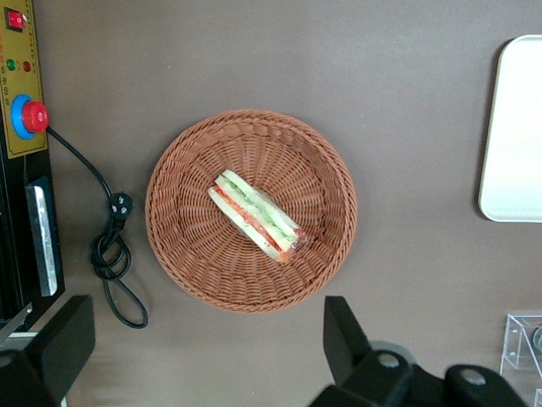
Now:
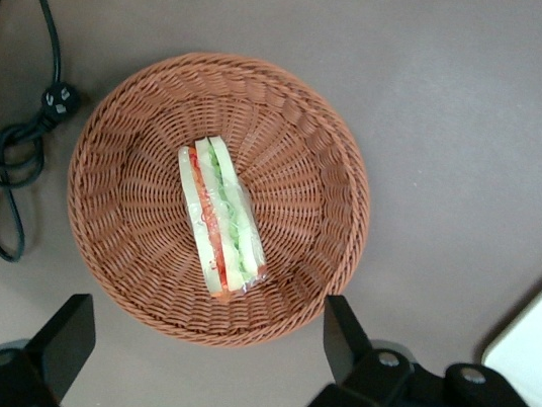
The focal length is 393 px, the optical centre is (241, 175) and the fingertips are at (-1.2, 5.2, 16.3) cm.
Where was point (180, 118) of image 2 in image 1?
[197, 173]
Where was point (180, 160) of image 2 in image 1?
[212, 197]
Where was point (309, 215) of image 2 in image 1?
[310, 183]
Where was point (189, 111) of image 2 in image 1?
[200, 165]
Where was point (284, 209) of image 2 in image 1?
[293, 189]
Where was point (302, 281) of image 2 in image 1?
[332, 227]
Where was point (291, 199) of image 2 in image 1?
[293, 181]
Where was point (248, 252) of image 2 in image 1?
[283, 224]
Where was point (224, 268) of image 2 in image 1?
[274, 241]
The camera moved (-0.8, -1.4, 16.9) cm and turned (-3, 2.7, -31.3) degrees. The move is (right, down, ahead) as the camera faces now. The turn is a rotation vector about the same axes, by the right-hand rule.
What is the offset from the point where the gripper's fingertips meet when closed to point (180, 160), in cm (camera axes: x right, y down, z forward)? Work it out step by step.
Same point in image 1: (212, 197)
Lens distortion: small, but the parallax is too slight for a reliable depth
Depth ≈ 37.6 cm
Right of the camera = (x - centre x) × depth / focal length = (180 - 241) × 37.6 / 393 = -5.8 cm
Down from the camera = (y - centre y) × depth / focal length = (160 - 175) × 37.6 / 393 = -1.4 cm
Offset = (right, down, depth) - fingertips = (-5.8, -1.4, 37.6) - (-1.2, 5.2, 16.3) = (-4.6, -6.6, 21.3) cm
Is that point where the fingertips would close? no
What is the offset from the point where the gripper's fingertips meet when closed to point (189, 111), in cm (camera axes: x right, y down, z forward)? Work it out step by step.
Same point in image 1: (200, 165)
Lens distortion: small
Without the rotation = (200, 165) rotated by (3, -2.7, 31.3) degrees = (199, 120)
Disparity in x = 199 - 189 = 10 px
Pixels from centre = 199 - 241 = -42 px
Depth = (focal length × move right - pixels from centre × move ahead) / disparity = (393 × (-0.8) - (-42) × 16.9) / 10 = (-314.4 - (-709.8)) / 10 = 395.4 / 10 = 39.5 cm
Right of the camera = (x - centre x) × depth / focal length = (189 - 241) × 39.5 / 393 = -5.2 cm
Down from the camera = (y - centre y) × depth / focal length = (111 - 175) × 39.5 / 393 = -6.4 cm
Offset = (right, down, depth) - fingertips = (-5.2, -6.4, 39.5) - (-1.2, 5.2, 16.3) = (-4.0, -11.6, 23.2) cm
Is that point where the fingertips would close? no
